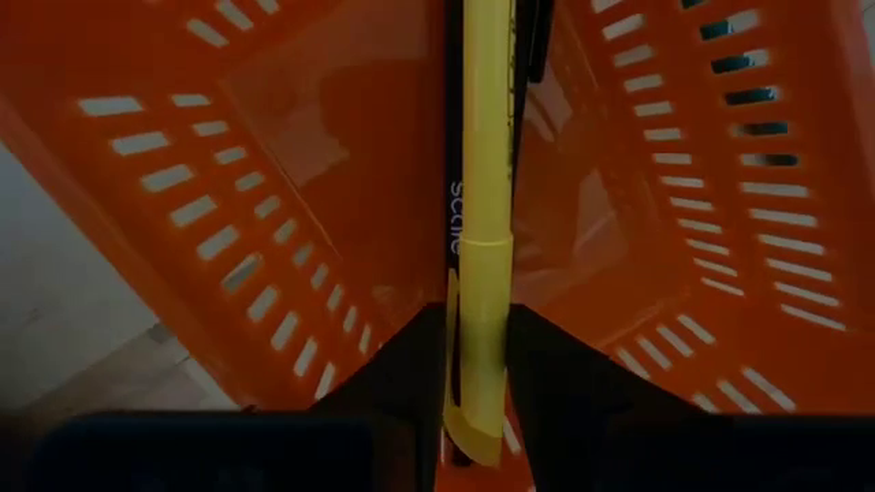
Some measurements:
Question: fingertips—the yellow pen at 487,137 distance?
Answer: ~0.049 metres.

